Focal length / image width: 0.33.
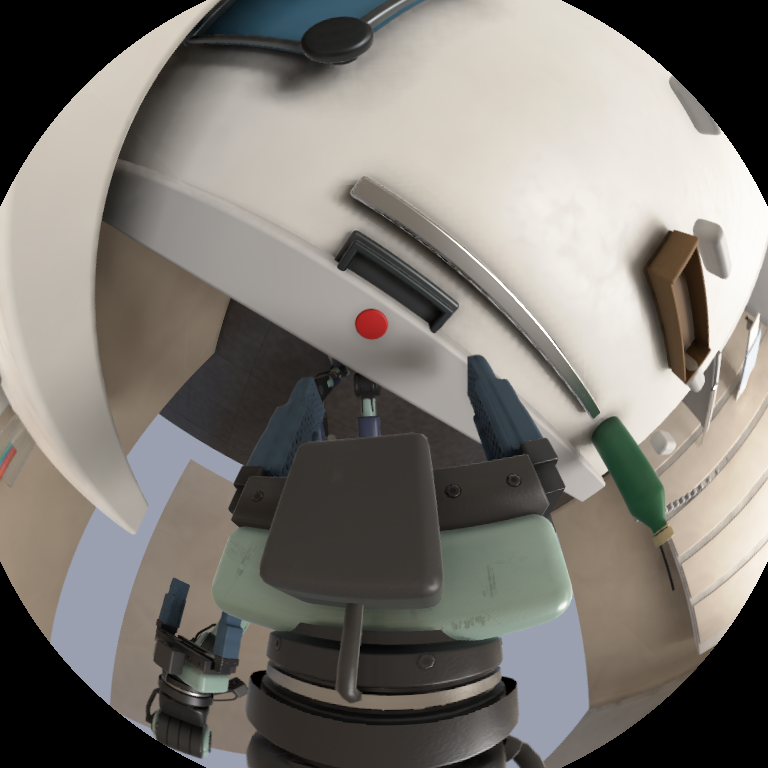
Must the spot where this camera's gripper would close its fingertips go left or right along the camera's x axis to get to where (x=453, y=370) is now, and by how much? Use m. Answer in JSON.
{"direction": "right", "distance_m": 0.047}

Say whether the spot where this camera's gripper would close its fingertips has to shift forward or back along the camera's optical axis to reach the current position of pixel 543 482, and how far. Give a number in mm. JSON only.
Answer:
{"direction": "back", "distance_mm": 91}

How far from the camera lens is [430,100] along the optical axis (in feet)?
0.287

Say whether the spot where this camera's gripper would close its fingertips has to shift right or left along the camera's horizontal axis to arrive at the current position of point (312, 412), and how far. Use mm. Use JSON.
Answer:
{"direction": "left", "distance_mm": 48}

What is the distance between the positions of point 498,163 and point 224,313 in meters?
1.327

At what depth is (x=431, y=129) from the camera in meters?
0.102

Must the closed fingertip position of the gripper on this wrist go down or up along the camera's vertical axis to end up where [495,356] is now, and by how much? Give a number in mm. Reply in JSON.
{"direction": "up", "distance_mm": 24}

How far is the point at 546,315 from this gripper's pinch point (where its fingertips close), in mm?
141

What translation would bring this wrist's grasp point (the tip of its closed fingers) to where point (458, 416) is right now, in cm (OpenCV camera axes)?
(6.0, 2.7, 5.4)

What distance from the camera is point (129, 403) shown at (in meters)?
0.540

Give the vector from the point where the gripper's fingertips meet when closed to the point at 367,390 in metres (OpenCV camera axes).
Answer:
(-0.057, 0.020, 0.650)

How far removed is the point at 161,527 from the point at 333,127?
2.572m

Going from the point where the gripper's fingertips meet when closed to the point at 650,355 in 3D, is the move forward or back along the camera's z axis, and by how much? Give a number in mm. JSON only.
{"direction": "forward", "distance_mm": 26}

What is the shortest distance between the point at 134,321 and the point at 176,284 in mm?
185

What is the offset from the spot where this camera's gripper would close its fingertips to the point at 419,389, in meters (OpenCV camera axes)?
(0.023, 0.004, 0.038)

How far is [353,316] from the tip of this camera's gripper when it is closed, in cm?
5.1

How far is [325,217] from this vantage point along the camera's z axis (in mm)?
141

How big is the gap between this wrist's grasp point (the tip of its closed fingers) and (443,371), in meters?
0.049

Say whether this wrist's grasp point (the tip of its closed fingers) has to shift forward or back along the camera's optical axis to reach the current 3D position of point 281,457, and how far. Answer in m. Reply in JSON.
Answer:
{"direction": "back", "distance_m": 0.057}

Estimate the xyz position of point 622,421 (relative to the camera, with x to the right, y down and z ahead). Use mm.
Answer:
(338, 53, 246)
